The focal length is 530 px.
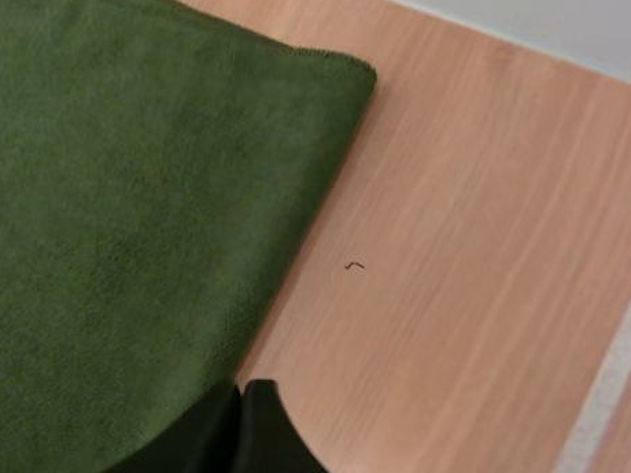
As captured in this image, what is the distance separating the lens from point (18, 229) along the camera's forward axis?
12.01 inches

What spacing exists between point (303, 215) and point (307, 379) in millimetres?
83

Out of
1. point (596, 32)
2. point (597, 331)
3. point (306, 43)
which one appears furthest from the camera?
point (306, 43)

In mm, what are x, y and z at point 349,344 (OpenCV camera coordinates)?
(16, 54, 260)

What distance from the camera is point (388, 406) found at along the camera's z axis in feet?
0.819

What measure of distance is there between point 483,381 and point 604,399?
5.2 centimetres

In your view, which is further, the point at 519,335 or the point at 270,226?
the point at 270,226

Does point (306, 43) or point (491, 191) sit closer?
point (491, 191)

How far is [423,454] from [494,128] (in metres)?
0.167

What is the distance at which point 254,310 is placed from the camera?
268mm

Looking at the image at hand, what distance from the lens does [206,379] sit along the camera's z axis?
26.4 centimetres

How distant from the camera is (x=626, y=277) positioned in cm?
24.8

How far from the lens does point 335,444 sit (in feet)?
0.815

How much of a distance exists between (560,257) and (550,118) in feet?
0.239

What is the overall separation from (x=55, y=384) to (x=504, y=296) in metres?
0.235

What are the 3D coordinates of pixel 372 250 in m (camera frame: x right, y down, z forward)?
(0.029, 0.007, 0.272)

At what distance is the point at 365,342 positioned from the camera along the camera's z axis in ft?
0.852

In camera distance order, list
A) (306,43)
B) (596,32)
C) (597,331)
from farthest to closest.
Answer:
(306,43) → (596,32) → (597,331)

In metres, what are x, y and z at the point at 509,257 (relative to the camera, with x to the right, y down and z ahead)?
(0.094, 0.010, 0.260)

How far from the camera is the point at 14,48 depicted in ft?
1.123

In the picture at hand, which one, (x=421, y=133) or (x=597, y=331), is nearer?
(x=597, y=331)

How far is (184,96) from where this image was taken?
0.311m

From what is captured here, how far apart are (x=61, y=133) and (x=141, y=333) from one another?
0.136 metres
